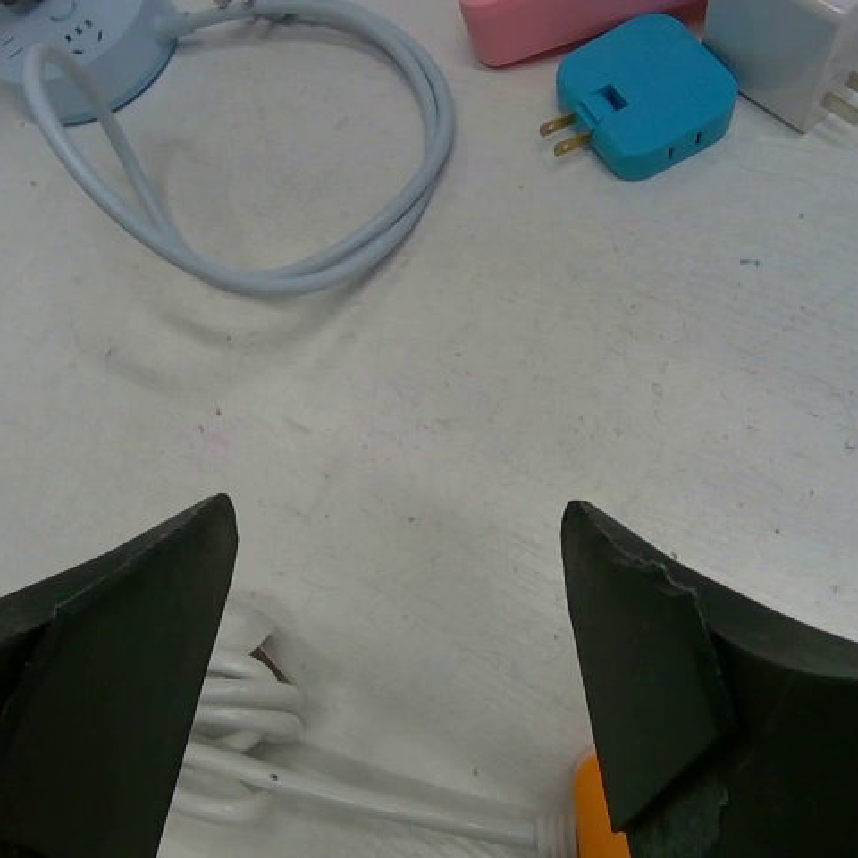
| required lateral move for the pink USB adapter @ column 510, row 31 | right |
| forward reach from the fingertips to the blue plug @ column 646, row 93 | 20 cm |
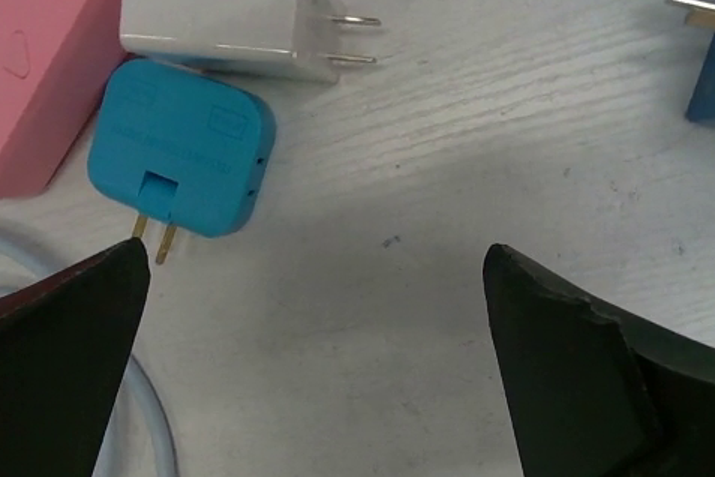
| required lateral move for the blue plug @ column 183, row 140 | left |
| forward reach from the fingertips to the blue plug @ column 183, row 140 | 7 cm |
